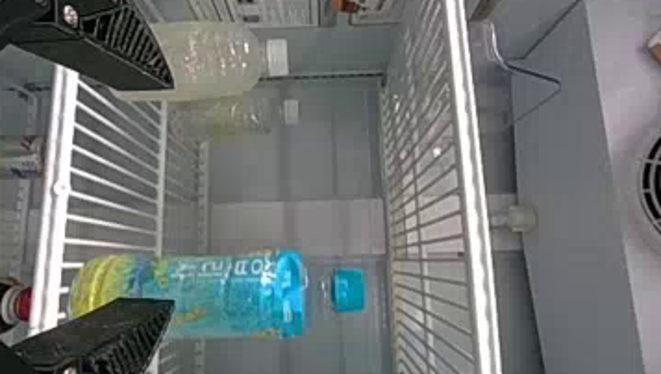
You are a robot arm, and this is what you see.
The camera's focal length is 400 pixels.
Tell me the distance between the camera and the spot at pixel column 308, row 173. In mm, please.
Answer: 626 mm.
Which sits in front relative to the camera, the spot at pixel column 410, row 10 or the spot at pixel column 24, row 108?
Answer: The spot at pixel column 410, row 10.
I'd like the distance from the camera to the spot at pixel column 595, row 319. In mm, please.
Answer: 445 mm.
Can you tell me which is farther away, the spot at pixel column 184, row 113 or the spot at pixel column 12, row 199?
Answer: The spot at pixel column 12, row 199.
